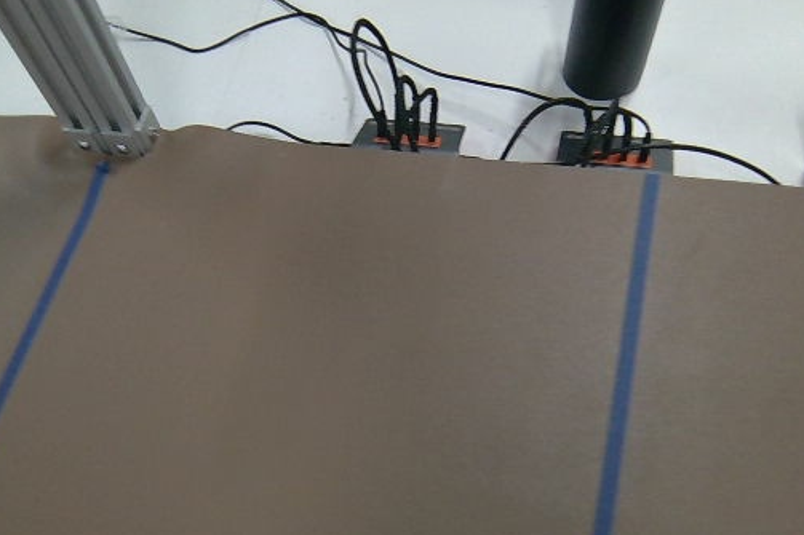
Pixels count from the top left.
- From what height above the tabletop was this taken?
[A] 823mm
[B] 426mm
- B
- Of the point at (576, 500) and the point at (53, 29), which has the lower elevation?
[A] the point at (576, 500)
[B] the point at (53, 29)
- A
